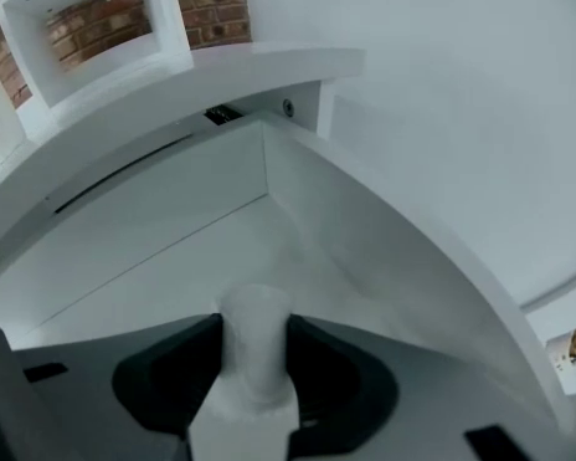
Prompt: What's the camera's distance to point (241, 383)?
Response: 8.6 centimeters from the camera.

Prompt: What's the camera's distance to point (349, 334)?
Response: 7.5 centimeters from the camera.

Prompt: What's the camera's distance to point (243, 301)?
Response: 9.8 centimeters from the camera.

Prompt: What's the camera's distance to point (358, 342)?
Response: 6.8 centimeters from the camera.

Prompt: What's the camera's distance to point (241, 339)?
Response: 9.1 centimeters from the camera.

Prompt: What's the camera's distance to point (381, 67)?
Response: 28.2 centimeters from the camera.

